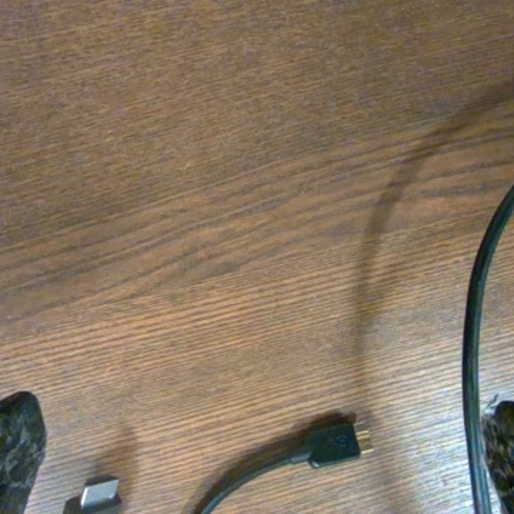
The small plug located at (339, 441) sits 12 cm from the gripper's fingertips.
